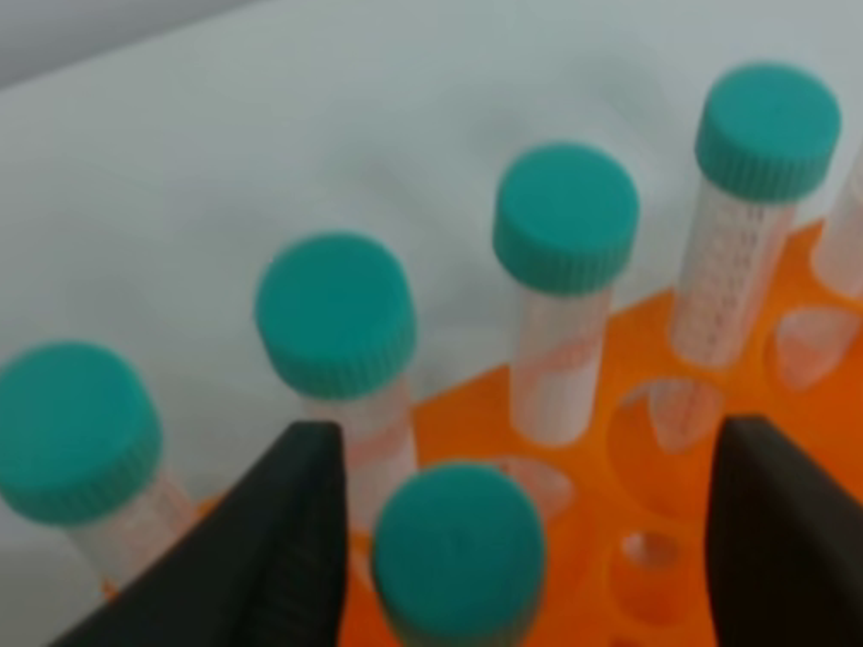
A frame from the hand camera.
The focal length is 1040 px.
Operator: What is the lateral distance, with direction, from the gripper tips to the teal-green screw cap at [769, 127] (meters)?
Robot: I need to move sideways to line up with the teal-green screw cap at [769, 127], and the move is 0.039m right.
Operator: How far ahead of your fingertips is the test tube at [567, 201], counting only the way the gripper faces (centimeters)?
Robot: The forward distance from the fingertips along the approach axis to the test tube at [567, 201] is 4.6cm.
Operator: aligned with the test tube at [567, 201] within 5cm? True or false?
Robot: True
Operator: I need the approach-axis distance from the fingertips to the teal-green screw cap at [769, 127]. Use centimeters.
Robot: In the gripper's forward direction, the gap from the tips to the teal-green screw cap at [769, 127] measures 5.6cm.
